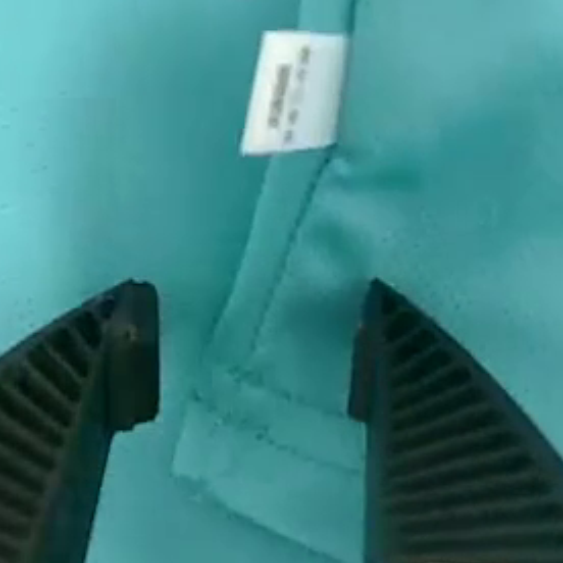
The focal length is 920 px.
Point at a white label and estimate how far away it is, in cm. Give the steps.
Pixel: (296, 98)
Edge pixels: (253, 88), (340, 101)
Apparent size = √((340 − 253)² + (101 − 88)²) = 88 px
Real size ≈ 1.3 cm
Distance = focal length × real size ÷ apparent size = 920 × 1.3 ÷ 88 = 13.6 cm
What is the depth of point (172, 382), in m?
0.14
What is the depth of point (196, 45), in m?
0.14
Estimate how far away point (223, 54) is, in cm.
14.0
